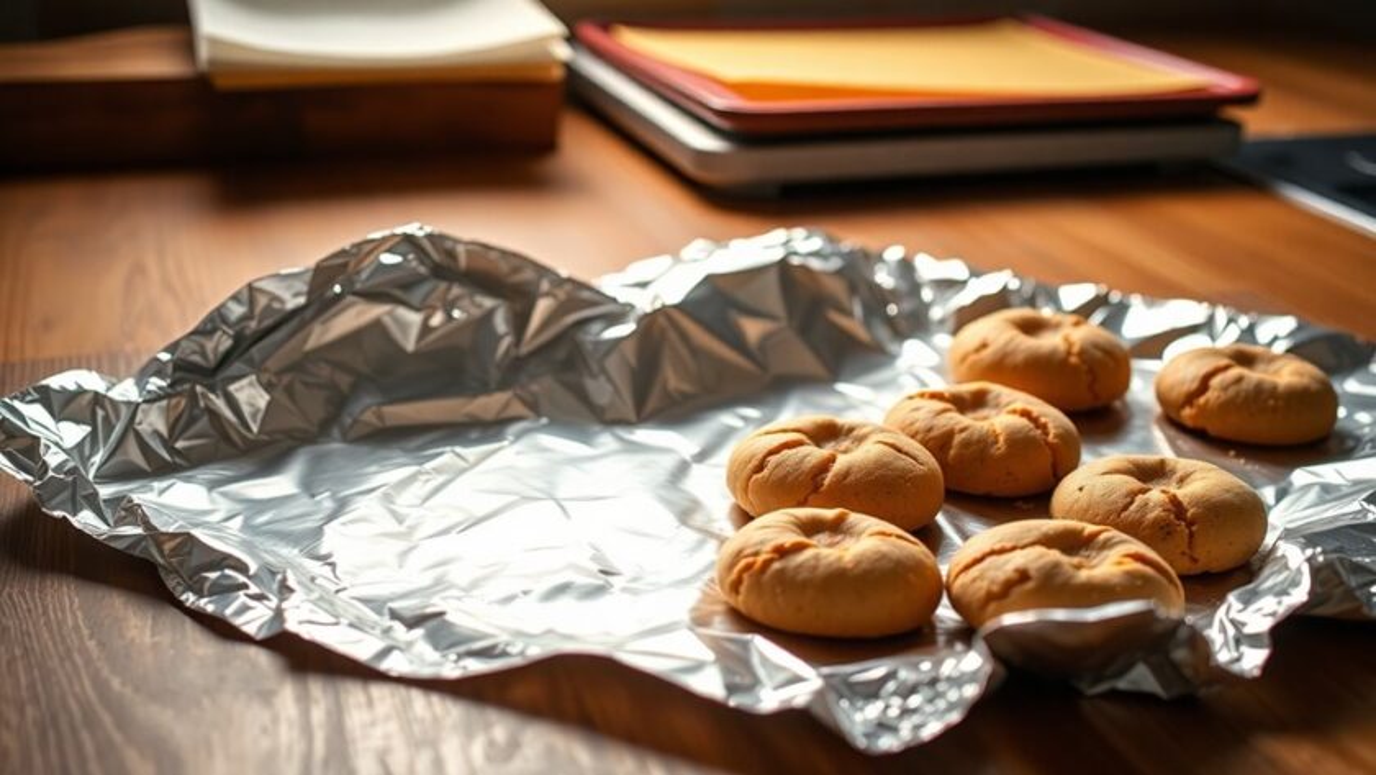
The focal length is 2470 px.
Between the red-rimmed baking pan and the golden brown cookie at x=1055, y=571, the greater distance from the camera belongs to the red-rimmed baking pan.
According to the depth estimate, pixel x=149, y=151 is 105.9 cm from the camera.
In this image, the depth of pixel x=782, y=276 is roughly 91.2 cm.
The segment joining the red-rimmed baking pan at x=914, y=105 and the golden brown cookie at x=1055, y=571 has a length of 38.4 cm.
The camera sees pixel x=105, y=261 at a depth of 94.7 cm.
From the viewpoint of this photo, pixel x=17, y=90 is 101.2 cm away.
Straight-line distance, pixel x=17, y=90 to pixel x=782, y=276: 33.5 cm.
